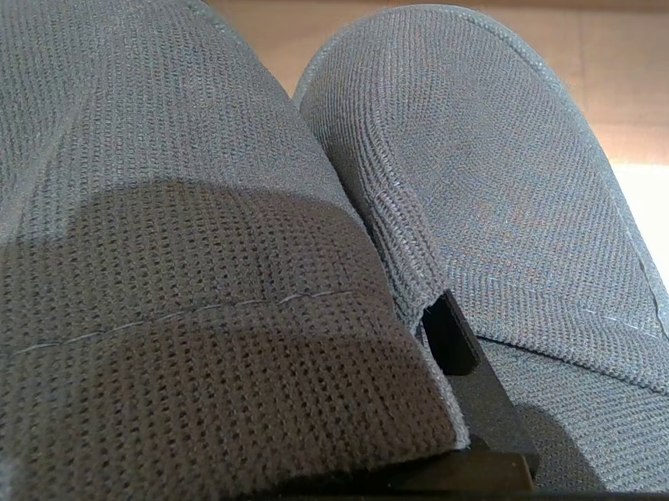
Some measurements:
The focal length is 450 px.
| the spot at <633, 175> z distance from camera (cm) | 65 |
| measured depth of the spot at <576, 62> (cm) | 66 |
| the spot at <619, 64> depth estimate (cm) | 66 |
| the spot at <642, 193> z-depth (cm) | 65 |
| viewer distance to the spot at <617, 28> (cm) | 67 |
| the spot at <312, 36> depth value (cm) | 65 |
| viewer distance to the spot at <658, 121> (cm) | 66 |
